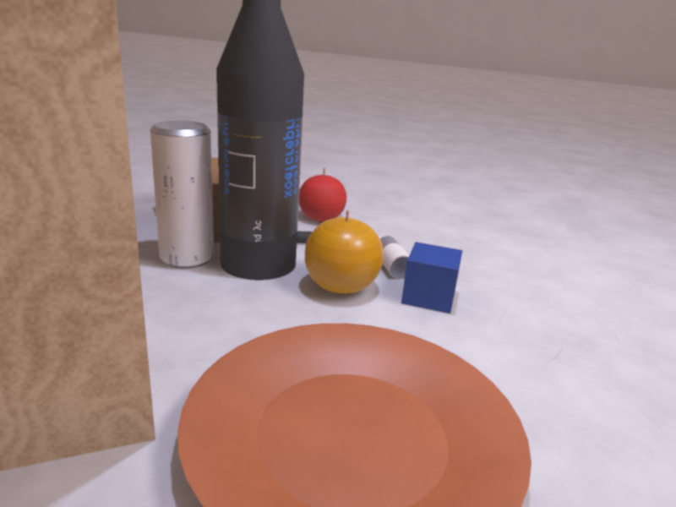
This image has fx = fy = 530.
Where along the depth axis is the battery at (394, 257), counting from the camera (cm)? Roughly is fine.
About 52 centimetres
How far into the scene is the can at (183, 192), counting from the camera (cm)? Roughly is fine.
About 48 centimetres
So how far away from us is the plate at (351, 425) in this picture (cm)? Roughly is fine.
About 33 centimetres
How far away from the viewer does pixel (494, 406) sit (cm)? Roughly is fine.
About 33 centimetres
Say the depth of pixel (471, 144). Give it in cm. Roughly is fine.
About 115 centimetres
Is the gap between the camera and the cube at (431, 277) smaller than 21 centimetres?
No
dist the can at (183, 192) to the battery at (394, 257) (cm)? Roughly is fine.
About 21 centimetres
